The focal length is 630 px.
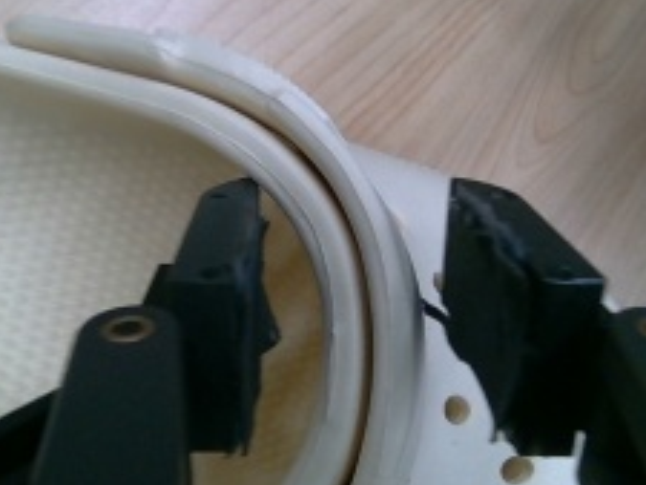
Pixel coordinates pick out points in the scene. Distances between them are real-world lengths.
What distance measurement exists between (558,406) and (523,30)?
7.93 inches

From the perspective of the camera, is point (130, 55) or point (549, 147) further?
point (549, 147)

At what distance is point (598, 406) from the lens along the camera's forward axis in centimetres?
7.7

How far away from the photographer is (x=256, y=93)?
0.296ft

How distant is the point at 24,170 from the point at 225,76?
4.9 cm

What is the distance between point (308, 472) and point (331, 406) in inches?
0.45

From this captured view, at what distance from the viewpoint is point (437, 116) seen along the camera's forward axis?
0.733 ft

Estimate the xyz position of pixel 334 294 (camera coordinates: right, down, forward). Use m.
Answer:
(0.001, 0.007, 0.090)

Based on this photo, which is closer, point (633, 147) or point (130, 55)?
point (130, 55)

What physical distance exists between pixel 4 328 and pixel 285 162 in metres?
0.072

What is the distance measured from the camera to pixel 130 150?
0.111m

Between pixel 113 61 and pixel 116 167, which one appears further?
pixel 116 167

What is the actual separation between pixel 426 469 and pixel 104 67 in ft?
0.308

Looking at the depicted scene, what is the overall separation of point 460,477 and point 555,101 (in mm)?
171

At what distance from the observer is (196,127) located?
0.091m

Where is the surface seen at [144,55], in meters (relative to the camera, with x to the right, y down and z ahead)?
(-0.027, -0.028, 0.090)

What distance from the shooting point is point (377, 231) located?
91 millimetres

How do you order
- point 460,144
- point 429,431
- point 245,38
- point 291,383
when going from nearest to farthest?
point 291,383 → point 429,431 → point 245,38 → point 460,144

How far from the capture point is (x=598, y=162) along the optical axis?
254mm

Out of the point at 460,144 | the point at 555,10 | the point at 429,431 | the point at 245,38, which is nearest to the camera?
the point at 429,431

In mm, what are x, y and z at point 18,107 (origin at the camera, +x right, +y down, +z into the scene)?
(-53, -23, 104)

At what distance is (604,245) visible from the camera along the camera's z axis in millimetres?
249

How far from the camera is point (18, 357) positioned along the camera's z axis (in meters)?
0.123
